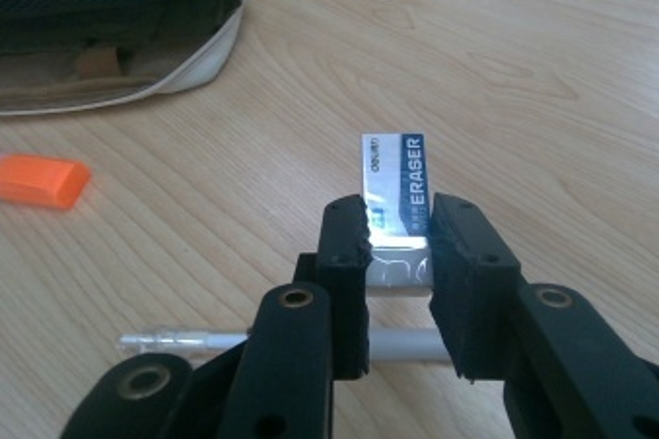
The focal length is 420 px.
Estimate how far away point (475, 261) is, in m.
0.073
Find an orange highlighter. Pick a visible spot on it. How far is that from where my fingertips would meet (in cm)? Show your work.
Where the fingertips would meet: pixel (394, 230), depth ≈ 11.2 cm
Orange highlighter: pixel (35, 181), depth ≈ 20.1 cm
Ahead = object depth - fingertip depth = 20.1 - 11.2 = 8.9 cm
Right of the fingertips ≈ -16.4 cm
Down from the fingertips ≈ -1.8 cm
Straight-line distance = √(ahead² + right² + down²) = √(8.9² + (-16.4)² + (-1.8)²) = 18.7 cm
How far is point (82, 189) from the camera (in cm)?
21.3
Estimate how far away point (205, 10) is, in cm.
25.2
